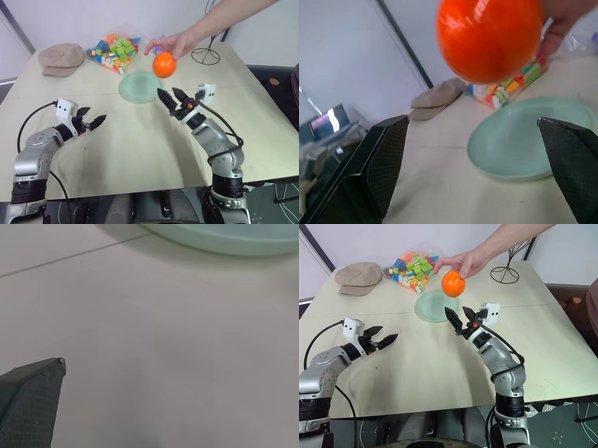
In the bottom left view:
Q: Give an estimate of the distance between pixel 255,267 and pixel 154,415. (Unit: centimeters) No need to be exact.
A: Around 14 cm.
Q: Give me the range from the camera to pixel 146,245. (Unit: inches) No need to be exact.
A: Approximately 10 in.
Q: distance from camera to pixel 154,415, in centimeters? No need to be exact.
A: Pixel 154,415 sits about 15 cm away.
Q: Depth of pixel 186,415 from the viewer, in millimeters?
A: It's 155 mm away.
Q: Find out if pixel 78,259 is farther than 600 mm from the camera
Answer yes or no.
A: No.
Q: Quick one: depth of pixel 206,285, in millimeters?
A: The camera is 223 mm from pixel 206,285.
